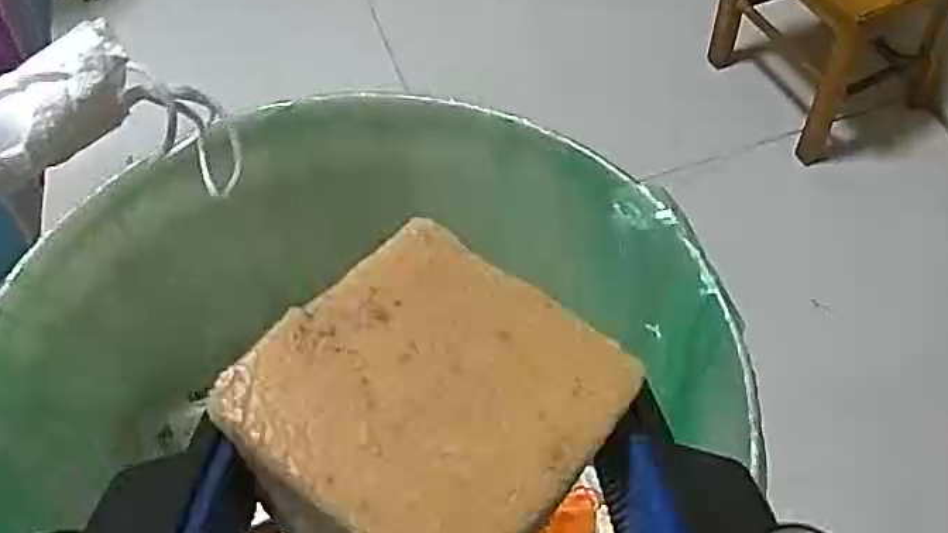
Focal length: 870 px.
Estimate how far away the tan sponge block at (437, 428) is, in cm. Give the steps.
Real size ≈ 4.0 cm
Edges: (301, 308), (542, 521)
Apparent size = √((542 − 301)² + (521 − 308)²) = 322 px
Distance from the camera = focal length × real size / apparent size = 870 × 4.0 / 322 = 10.8 cm
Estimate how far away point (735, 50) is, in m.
1.241
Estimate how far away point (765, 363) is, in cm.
91.0
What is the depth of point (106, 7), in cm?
143.4
